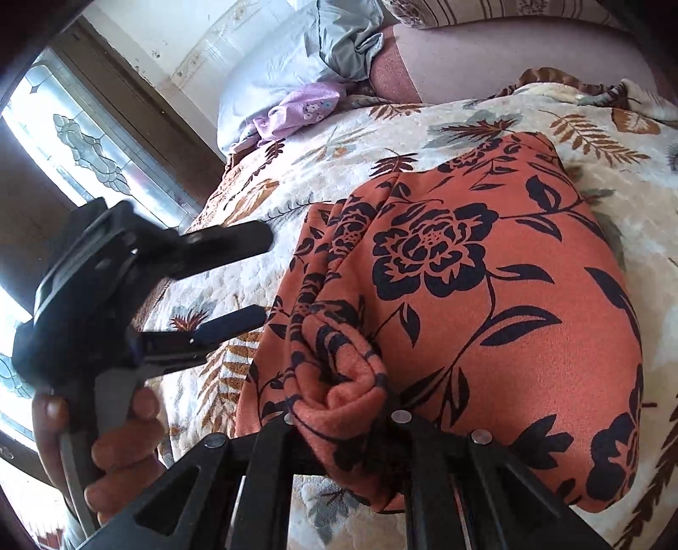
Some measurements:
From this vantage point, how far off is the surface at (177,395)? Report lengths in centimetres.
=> 25.3
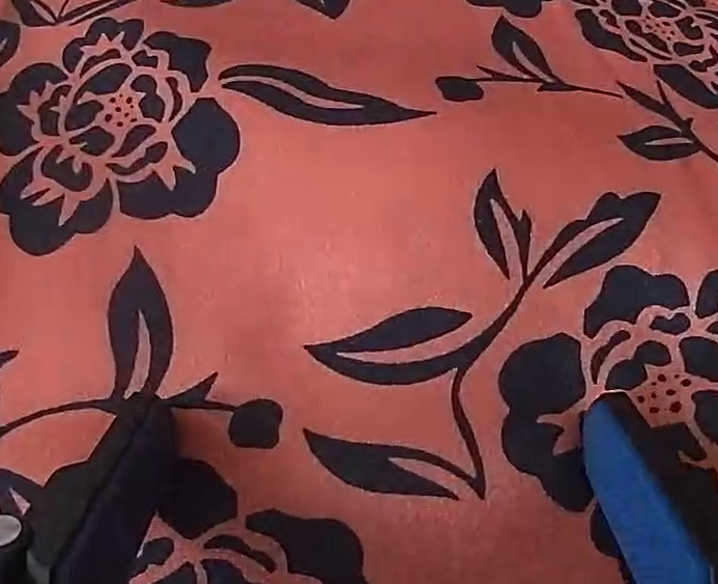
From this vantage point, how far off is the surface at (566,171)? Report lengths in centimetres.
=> 13.2
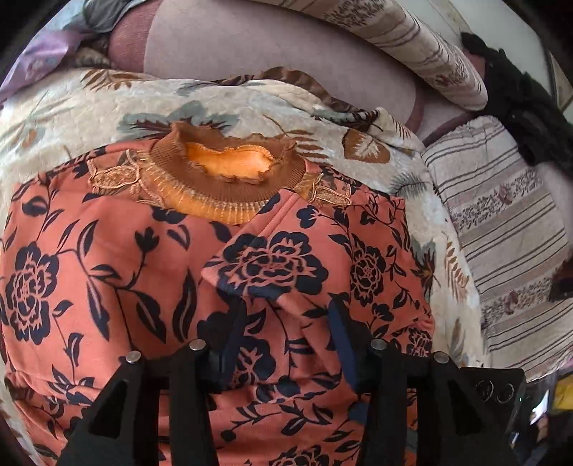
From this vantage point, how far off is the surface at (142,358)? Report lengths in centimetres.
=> 6.4
